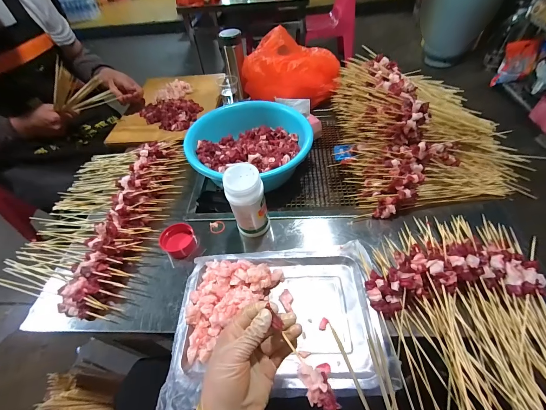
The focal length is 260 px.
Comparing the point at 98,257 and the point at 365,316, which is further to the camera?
the point at 98,257

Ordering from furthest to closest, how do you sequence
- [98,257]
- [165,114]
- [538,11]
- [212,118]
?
[538,11] > [165,114] > [212,118] > [98,257]

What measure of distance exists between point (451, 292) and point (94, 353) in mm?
1135

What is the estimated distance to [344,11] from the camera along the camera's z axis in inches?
74.62

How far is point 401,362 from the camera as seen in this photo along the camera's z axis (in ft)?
1.210

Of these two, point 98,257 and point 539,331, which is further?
point 98,257

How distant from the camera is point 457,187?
0.540 metres

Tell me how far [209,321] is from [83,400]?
1.513 ft

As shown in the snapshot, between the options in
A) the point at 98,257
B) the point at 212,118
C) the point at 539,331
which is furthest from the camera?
the point at 212,118

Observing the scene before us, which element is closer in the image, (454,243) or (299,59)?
(454,243)

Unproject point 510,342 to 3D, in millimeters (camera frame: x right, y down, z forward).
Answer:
(338, 195, 368)

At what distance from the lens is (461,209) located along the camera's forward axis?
0.531 meters

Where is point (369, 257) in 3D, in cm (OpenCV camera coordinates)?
(17.6, 9.6, 47.0)

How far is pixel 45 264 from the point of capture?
51.7cm

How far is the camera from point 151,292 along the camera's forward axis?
0.459 metres

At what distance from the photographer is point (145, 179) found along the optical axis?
0.607 metres

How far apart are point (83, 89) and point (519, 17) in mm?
2445

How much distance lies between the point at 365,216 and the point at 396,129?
179mm

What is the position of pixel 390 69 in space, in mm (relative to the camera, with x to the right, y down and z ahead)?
(280, -321, 614)

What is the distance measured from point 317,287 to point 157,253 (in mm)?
325

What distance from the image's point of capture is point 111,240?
20.04 inches

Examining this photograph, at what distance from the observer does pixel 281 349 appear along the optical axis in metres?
0.281

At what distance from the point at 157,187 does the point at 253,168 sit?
12.28 inches
